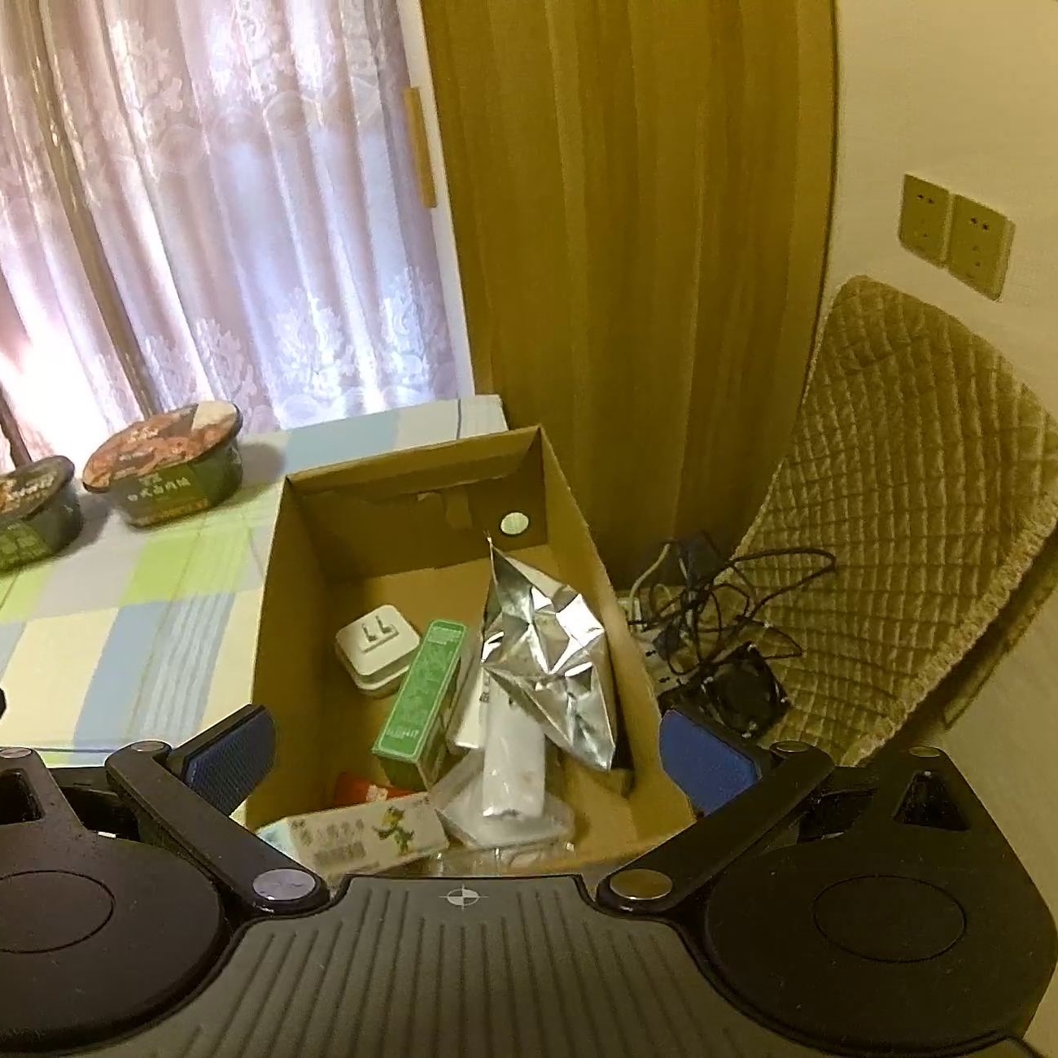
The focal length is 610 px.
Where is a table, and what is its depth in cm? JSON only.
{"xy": [80, 635], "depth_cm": 55.5}
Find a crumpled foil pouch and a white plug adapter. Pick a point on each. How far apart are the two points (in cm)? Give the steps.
Crumpled foil pouch: at (546, 653), depth ≈ 36.9 cm
White plug adapter: at (373, 646), depth ≈ 46.2 cm
Offset across the image ≈ 11.9 cm
Depth offset = 46.2 - 36.9 = 9.3 cm
Straight-line distance = √(offset across the image² + depth offset²) = √(11.9² + 9.3²) = 15.1 cm
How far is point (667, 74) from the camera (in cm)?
48.2
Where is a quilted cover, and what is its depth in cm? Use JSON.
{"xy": [902, 522], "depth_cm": 52.9}
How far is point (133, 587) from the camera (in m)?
0.60
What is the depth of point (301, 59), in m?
1.00
